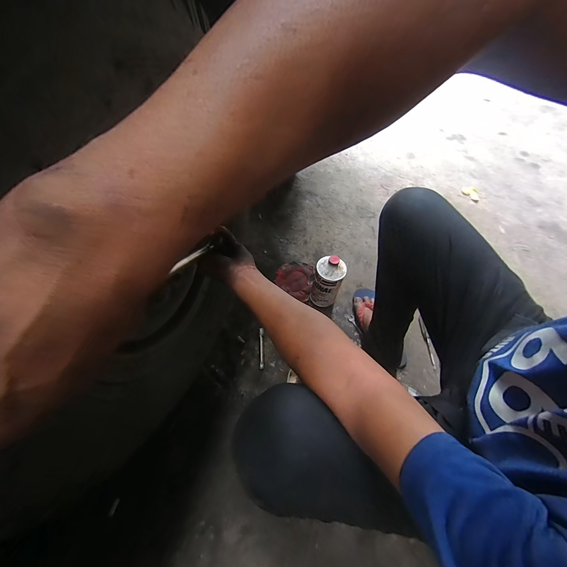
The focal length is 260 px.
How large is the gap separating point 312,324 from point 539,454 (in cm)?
23.0

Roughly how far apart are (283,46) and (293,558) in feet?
2.645

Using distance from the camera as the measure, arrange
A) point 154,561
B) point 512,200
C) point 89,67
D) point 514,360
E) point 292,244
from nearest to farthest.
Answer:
1. point 89,67
2. point 514,360
3. point 154,561
4. point 292,244
5. point 512,200

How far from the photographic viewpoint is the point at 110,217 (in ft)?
0.323

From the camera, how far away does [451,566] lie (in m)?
0.163

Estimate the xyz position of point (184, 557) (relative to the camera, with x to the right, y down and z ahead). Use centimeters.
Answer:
(-20.4, 56.7, 53.1)

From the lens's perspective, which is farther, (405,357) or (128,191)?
(405,357)

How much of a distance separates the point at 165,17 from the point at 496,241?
1274 mm

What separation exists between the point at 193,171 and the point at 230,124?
0.023m

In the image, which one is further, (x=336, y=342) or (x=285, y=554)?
(x=285, y=554)

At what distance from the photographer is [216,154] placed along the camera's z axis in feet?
0.340

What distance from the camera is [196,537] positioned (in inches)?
21.55

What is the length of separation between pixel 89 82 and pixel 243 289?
0.283 m

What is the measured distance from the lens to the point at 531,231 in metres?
1.093

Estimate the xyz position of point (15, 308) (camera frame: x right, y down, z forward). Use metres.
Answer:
(-0.104, 0.010, 0.099)

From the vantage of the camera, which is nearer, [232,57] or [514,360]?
[232,57]

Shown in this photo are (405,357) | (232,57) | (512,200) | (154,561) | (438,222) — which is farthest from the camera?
(512,200)

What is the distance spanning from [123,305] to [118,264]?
23 millimetres

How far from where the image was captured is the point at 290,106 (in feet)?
0.354

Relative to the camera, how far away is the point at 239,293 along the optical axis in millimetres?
414

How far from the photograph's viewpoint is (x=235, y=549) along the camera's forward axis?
544mm

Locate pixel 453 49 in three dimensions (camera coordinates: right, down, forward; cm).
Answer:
(7.8, -10.8, 11.8)

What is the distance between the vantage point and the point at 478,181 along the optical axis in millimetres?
1244
